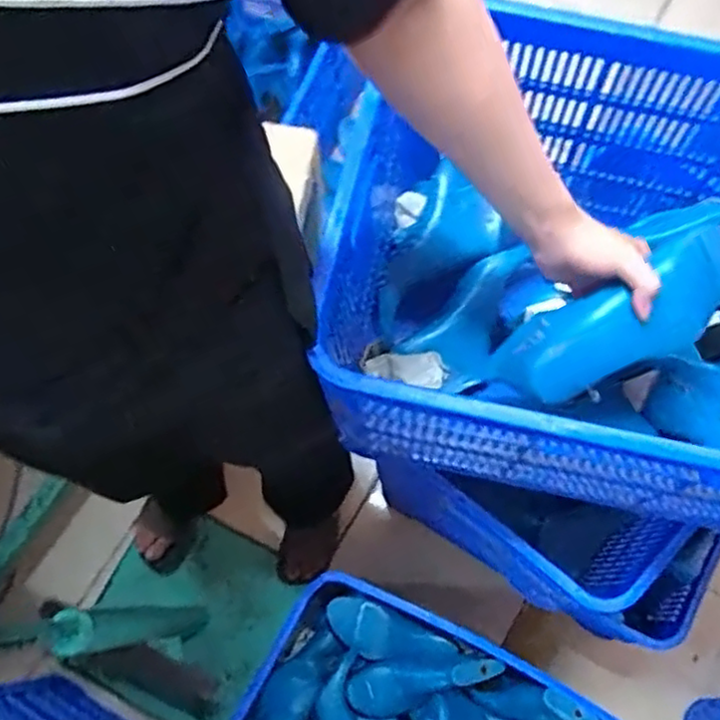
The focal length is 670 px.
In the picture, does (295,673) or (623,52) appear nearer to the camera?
(623,52)

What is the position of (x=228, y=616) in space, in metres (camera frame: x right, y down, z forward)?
(-0.273, 0.549, 1.392)

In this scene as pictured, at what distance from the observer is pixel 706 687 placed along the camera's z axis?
1337mm

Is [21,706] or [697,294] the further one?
[21,706]

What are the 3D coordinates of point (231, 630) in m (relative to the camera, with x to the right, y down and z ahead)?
(-0.266, 0.576, 1.381)

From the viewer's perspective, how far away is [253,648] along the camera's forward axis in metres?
1.362

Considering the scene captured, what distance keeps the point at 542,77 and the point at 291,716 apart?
0.990 m

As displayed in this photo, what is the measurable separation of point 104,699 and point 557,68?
1347mm

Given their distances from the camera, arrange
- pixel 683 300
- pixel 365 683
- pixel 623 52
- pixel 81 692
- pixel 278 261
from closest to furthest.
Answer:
pixel 278 261
pixel 683 300
pixel 623 52
pixel 365 683
pixel 81 692

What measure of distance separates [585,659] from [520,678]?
0.316 meters

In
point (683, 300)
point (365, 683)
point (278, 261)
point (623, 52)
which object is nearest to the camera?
point (278, 261)

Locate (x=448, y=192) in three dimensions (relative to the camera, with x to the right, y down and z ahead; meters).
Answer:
(0.118, -0.207, 0.879)

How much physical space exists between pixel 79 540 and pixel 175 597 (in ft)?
0.781

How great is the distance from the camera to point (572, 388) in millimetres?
628

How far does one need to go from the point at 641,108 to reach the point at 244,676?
1.247 meters

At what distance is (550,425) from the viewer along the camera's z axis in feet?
1.771

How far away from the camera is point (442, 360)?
83.4 centimetres

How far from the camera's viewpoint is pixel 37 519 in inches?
56.02

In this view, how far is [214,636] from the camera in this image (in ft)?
4.524

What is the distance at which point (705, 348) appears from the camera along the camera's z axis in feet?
2.640

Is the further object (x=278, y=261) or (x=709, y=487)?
(x=709, y=487)

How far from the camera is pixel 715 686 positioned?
51.66 inches

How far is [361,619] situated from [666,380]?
631mm
